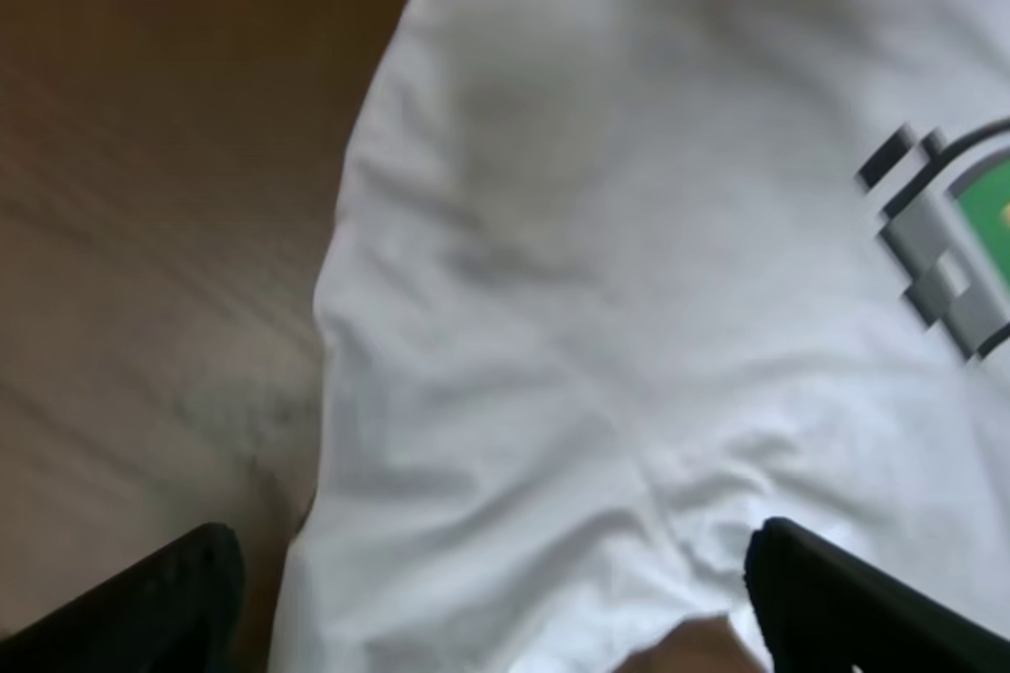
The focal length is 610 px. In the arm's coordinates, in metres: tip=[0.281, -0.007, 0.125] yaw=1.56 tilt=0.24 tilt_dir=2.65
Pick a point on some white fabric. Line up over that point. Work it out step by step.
White fabric: pixel (638, 365)
Spot straight below the gripper: (454, 338)
Gap right in the picture ≈ 0.072 m
Gap up in the picture ≈ -0.011 m
Picture right, in the arm's axes = (cos(yaw), sin(yaw)) = (cos(1.56), sin(1.56)) = (0.011, 1.000)
Picture up, in the arm's axes = (-sin(yaw), cos(yaw)) = (-1.000, 0.011)
Move = gap right × picture right + gap up × picture up = 0.072 × (0.011, 1.000) + (-0.011) × (-1.000, 0.011) = (0.012, 0.072) m
New position = tip + move = (0.281, -0.007) + (0.012, 0.072) = (0.293, 0.065) m
Length of the move = √(0.012² + 0.072²) = 0.073 m
Lined up to begin with (within 0.02 m)? 0.073 ≥ 0.02, so no
